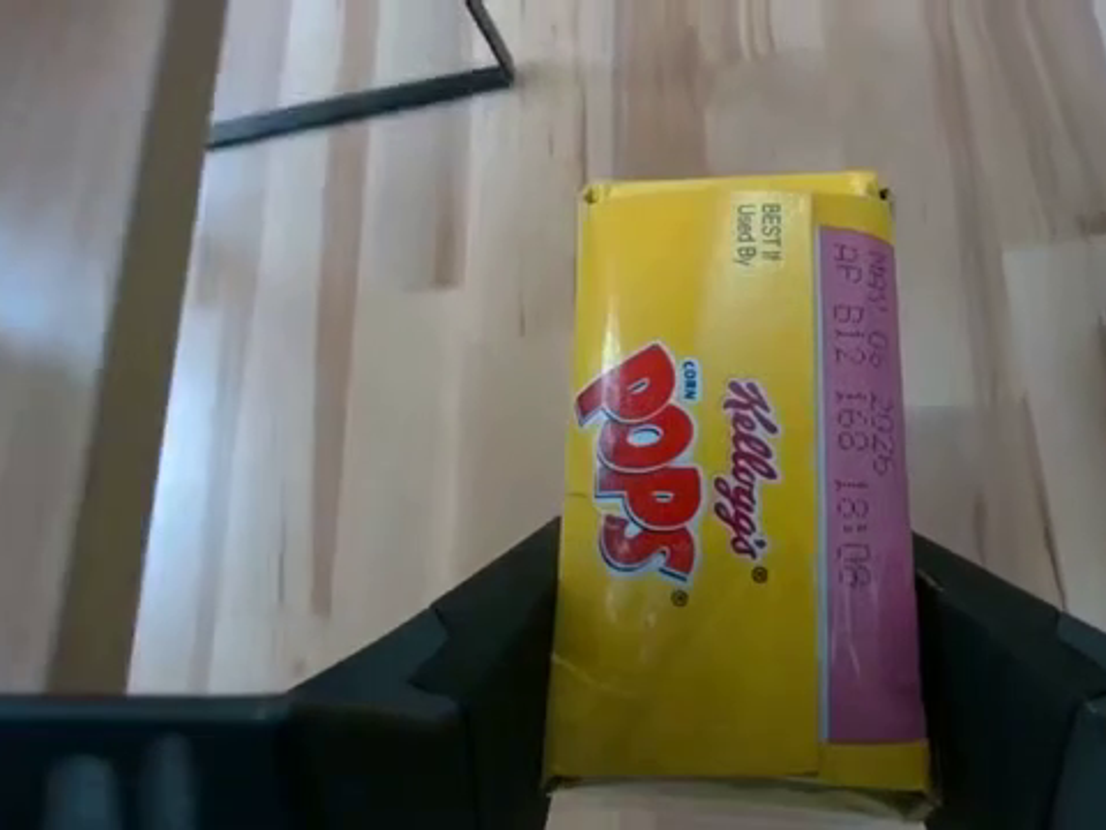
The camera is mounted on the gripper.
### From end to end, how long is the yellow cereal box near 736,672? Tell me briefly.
Approximately 0.068 m.

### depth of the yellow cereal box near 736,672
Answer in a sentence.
The yellow cereal box near 736,672 sits about 0.076 m away.

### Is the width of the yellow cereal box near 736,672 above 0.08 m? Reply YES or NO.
NO

